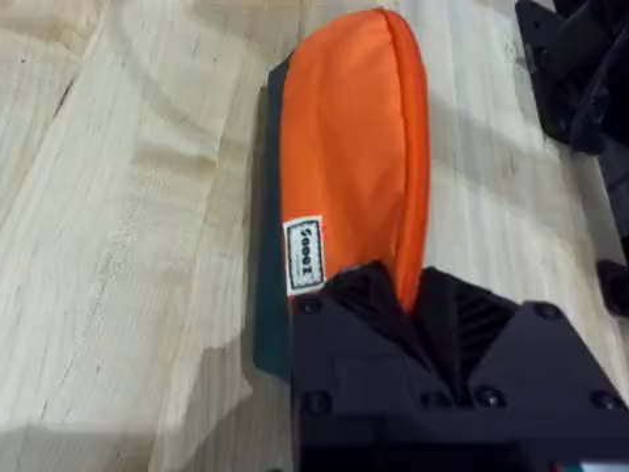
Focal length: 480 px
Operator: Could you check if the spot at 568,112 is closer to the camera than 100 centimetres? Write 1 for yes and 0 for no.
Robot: 1
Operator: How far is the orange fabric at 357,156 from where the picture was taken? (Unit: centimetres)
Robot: 20.1 centimetres
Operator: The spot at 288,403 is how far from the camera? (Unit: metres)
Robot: 0.238 metres
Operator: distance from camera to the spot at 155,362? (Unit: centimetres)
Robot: 21.9 centimetres
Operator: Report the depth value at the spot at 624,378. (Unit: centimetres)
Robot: 35.8 centimetres
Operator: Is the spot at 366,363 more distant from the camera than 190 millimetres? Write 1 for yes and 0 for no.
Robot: 0
